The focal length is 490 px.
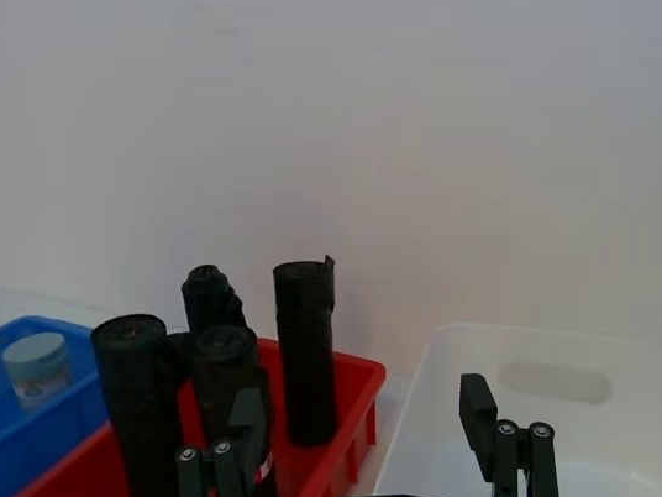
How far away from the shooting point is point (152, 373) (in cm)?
30.1

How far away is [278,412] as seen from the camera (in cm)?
45.6

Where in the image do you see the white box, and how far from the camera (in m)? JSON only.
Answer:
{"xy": [649, 382], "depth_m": 0.352}

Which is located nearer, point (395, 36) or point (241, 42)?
point (395, 36)

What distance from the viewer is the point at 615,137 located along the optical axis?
0.36m

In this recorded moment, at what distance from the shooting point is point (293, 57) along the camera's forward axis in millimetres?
449

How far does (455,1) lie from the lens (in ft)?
1.23

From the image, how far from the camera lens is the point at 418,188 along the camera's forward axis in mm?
444

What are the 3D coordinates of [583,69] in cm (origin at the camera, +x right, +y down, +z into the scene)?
(19.0, -13.5, 35.6)

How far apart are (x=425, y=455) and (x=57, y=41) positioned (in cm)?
58.1

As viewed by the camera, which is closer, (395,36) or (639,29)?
(639,29)

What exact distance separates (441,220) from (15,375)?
403mm

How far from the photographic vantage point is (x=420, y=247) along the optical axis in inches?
18.27

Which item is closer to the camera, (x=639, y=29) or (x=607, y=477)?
(x=639, y=29)

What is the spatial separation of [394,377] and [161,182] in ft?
1.13

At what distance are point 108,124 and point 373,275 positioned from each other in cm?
35.4

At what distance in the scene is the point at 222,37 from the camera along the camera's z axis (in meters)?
0.47

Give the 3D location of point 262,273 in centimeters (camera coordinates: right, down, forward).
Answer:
(-7.7, 2.8, 55.3)
